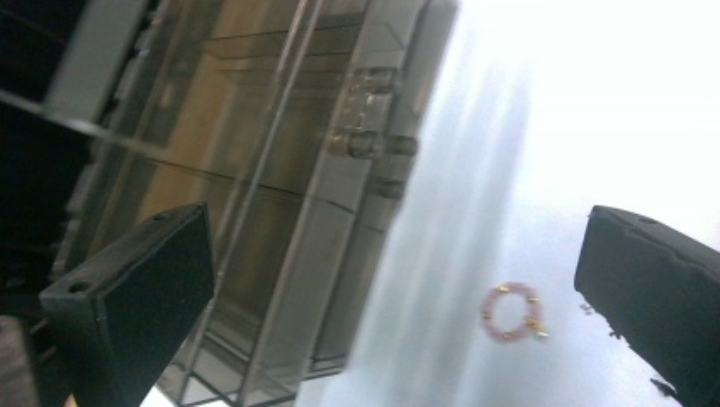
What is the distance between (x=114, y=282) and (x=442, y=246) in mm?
167

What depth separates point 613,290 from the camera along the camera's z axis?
77mm

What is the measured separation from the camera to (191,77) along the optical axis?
22.3cm

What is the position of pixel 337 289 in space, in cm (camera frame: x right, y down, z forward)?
(-1.2, 4.3, 18.8)

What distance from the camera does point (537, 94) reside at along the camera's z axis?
19.4cm

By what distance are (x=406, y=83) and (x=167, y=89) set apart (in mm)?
141

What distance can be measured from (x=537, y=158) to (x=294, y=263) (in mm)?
131

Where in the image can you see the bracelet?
(513, 311)

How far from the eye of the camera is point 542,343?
0.544ft

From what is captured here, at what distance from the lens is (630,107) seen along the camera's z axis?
0.17 meters

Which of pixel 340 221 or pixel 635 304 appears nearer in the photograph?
pixel 635 304

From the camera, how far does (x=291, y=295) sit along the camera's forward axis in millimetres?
160

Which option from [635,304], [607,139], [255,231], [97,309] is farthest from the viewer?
[607,139]

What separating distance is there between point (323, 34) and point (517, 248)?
133 millimetres

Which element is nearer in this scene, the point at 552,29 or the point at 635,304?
the point at 635,304

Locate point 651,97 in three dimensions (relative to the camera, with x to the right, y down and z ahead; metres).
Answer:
(0.134, -0.049, 0.168)

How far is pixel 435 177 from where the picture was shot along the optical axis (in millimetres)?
212

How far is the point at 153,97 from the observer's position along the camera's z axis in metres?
0.21
